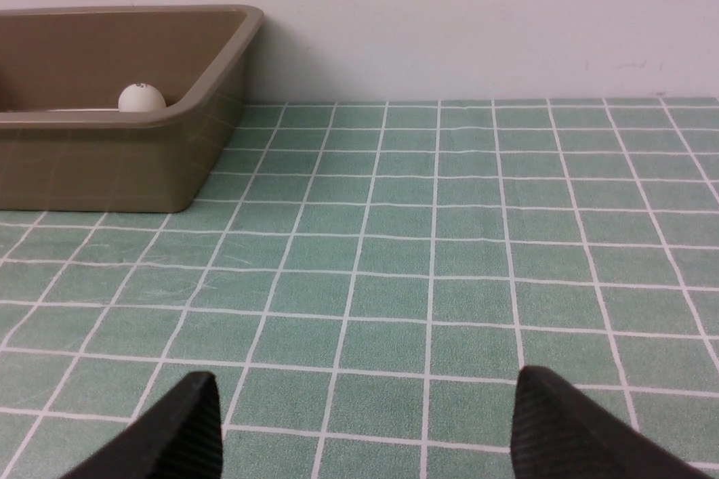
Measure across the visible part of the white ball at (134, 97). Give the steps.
Physical span ≈ 3.7 cm
Edges: (119, 97), (162, 97)
Span in pixels = 162 - 119 = 43 px
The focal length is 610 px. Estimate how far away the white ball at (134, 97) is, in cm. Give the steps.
Distance = focal length · physical span / span in pixels = 610 · 3.7 / 43 = 52.5 cm
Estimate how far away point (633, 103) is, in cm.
54.4
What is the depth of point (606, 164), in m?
0.468
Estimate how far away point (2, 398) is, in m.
0.325
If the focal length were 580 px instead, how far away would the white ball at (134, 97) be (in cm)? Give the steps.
Distance = focal length · physical span / span in pixels = 580 · 3.7 / 43 = 49.9 cm
